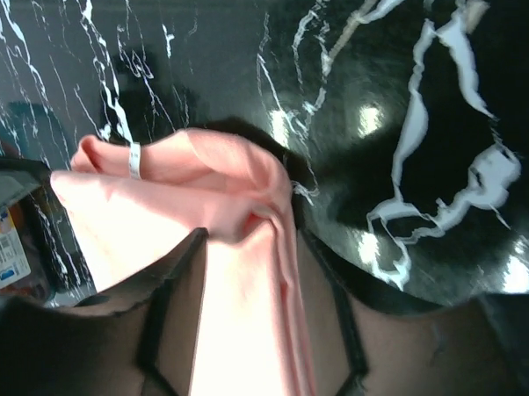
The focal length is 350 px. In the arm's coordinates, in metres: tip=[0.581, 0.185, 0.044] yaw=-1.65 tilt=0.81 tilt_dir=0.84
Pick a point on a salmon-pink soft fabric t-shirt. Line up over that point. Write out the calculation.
Salmon-pink soft fabric t-shirt: at (210, 180)
Spot straight below the gripper: (268, 223)
Error right in the picture ≈ -0.048 m
Error up in the picture ≈ 0.006 m
Picture right, in the arm's axes = (cos(yaw), sin(yaw)) = (cos(-1.65), sin(-1.65)) = (-0.079, -0.997)
Picture up, in the arm's axes = (-sin(yaw), cos(yaw)) = (0.997, -0.079)
Move = error right × picture right + error up × picture up = -0.048 × (-0.079, -0.997) + 0.006 × (0.997, -0.079) = (0.010, 0.047) m
New position = tip + move = (0.581, 0.185) + (0.010, 0.047) = (0.591, 0.232) m
Distance to move = √(0.010² + 0.047²) = 0.048 m
Lined up already (within 0.02 m)? 0.048 ≥ 0.02, so no
